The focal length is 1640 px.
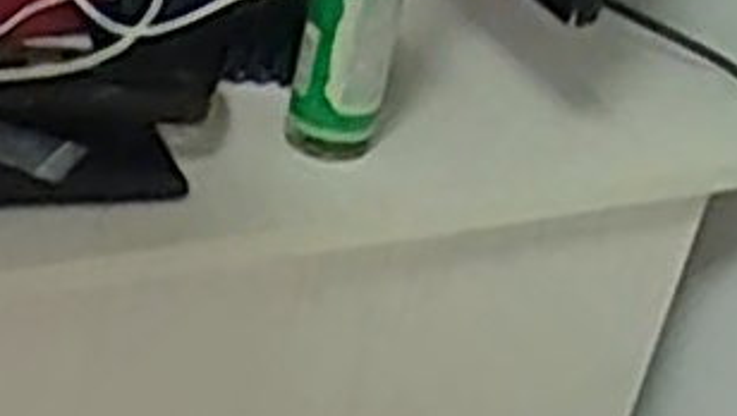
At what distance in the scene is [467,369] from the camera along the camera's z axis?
769 millimetres

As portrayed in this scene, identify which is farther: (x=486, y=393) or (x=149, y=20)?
(x=486, y=393)

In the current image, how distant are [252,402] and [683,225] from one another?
0.241 m

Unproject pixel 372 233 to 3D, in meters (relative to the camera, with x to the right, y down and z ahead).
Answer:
(0.002, 0.011, 0.747)

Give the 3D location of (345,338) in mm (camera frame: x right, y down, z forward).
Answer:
(-10, 56, 712)

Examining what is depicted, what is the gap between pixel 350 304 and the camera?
715mm

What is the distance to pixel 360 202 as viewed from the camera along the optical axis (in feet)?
2.480

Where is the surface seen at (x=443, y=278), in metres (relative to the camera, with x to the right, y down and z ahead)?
(0.034, 0.032, 0.745)

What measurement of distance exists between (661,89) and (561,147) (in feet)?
0.483

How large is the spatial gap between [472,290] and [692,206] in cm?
12.7

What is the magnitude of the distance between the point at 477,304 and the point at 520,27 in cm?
16.3

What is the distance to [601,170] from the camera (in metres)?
0.805

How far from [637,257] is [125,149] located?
265 mm

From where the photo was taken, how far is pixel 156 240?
671 millimetres

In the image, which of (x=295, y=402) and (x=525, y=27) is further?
(x=525, y=27)

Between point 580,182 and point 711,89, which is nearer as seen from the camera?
point 580,182

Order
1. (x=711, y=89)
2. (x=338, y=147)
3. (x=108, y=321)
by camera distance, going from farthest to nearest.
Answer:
1. (x=711, y=89)
2. (x=338, y=147)
3. (x=108, y=321)

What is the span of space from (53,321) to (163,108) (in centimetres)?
10.5

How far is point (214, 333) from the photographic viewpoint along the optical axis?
68.4 cm

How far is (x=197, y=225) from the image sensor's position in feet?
2.251

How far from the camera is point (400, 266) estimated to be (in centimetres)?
73.8

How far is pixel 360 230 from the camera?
74.5 centimetres

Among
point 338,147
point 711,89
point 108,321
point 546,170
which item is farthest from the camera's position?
point 711,89
